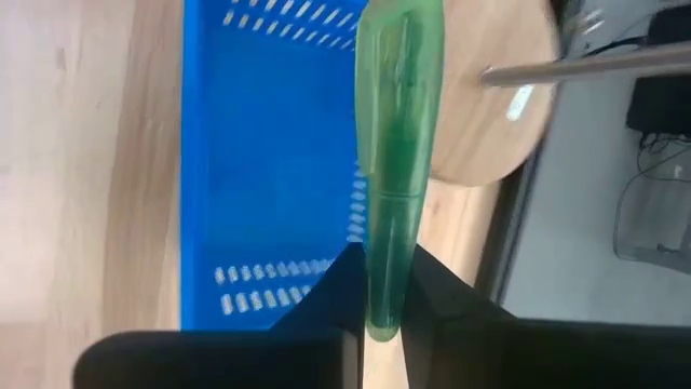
<question>What's the depth to pixel column 434, row 286?</question>
<answer>Approximately 7.3 centimetres.</answer>
<question>Compute the depth of pixel column 495, row 152 in camera coordinates.</question>
<answer>Approximately 24.0 centimetres.</answer>
<question>How far is pixel column 632, row 251 to pixel column 36, row 85?</question>
<answer>Approximately 273.5 centimetres.</answer>
<question>Next: pixel column 541, row 138 or pixel column 632, row 251, which is closer to the camera?</question>
<answer>Pixel column 541, row 138.</answer>
<question>Tell me how far into the scene pixel column 604, row 223 sits, measured from the camera.</question>
<answer>Approximately 187.9 centimetres.</answer>
<question>Between pixel column 604, row 223 and pixel column 541, row 138, what's the distance?</question>
<answer>Approximately 204.5 centimetres.</answer>
